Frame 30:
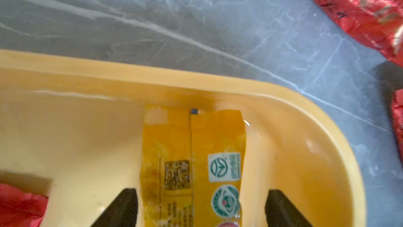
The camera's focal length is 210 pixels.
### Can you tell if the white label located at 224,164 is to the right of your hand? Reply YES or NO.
YES.

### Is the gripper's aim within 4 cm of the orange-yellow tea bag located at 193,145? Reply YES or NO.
YES.

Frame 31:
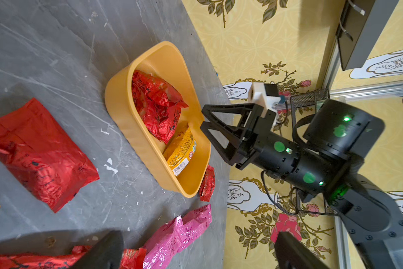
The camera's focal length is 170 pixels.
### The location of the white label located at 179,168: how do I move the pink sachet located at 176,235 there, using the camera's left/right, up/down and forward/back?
0.2 cm right / 11.2 cm up / 4.1 cm forward.

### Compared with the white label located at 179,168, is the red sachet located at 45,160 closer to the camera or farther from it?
Closer.

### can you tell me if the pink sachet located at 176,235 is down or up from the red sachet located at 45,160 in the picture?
Down.

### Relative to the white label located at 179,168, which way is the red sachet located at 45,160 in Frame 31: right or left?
Left.

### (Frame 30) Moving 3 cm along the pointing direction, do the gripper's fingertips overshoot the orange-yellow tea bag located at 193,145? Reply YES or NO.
YES.

